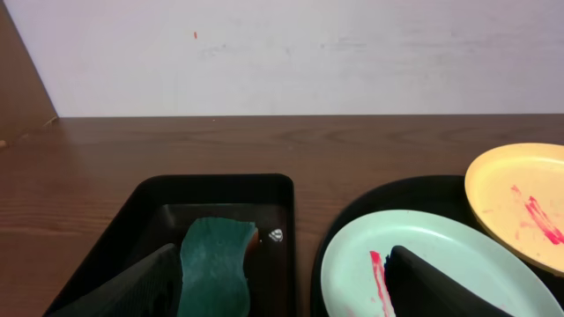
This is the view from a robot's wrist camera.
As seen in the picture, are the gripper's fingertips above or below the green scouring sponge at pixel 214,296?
above
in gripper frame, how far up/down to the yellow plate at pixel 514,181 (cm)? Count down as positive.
10.2
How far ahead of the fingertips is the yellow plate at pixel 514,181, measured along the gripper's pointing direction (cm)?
22.3
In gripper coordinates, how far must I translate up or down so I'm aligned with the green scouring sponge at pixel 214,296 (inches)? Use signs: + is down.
5.0
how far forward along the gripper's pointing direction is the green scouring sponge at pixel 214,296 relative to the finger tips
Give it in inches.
3.3
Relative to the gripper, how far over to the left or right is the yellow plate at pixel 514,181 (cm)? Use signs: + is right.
27.6
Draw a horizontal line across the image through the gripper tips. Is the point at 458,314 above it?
no
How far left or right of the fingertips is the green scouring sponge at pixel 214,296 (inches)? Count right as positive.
-2.1
